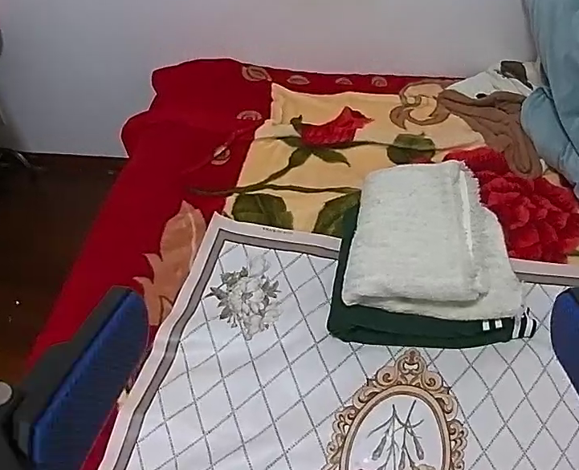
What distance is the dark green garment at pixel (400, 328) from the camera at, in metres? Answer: roughly 0.737 metres
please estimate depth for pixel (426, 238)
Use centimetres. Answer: roughly 71.6 centimetres
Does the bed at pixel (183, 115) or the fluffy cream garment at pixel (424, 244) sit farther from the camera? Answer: the bed
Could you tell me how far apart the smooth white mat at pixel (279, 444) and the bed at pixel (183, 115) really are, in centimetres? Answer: roughly 81.4 centimetres
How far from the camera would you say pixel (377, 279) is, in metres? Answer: roughly 0.698 metres
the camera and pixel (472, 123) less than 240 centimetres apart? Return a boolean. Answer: true
